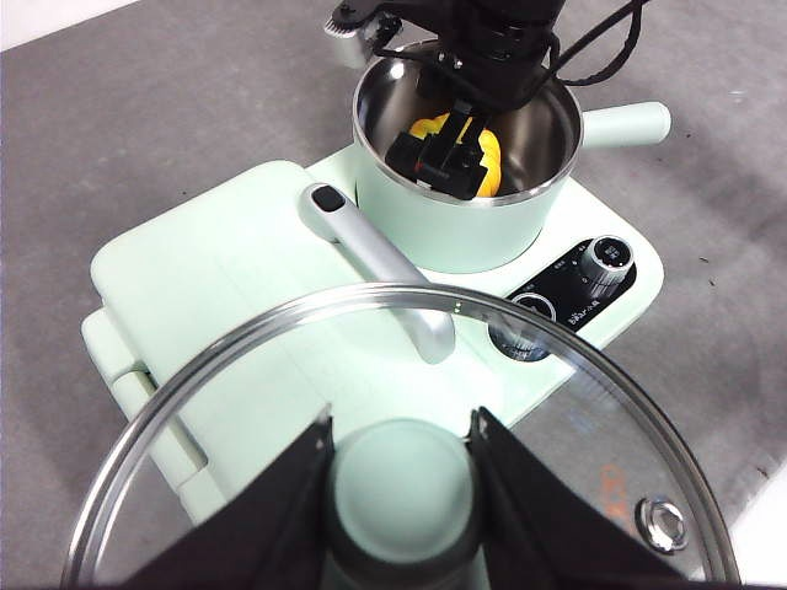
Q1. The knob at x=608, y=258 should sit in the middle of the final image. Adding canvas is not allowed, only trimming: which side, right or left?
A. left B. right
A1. A

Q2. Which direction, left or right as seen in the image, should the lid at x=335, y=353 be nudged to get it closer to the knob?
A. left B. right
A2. B

